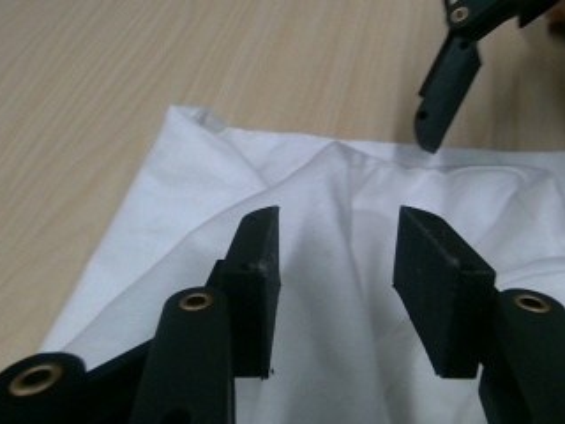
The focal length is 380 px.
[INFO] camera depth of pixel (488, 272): 2.6 inches
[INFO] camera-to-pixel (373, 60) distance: 8.4 inches
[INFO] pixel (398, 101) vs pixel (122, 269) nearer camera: pixel (122, 269)
